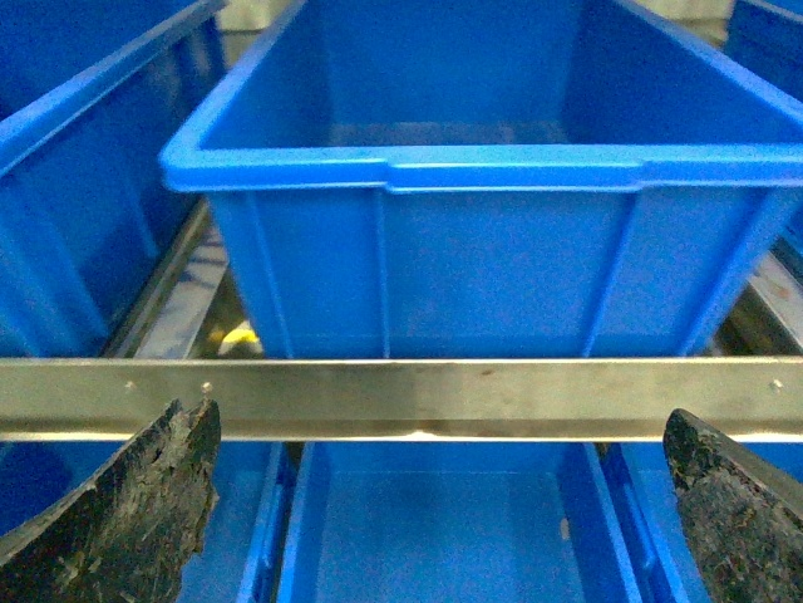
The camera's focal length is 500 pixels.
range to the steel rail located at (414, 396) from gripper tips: 22.1 cm
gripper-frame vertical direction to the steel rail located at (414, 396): down
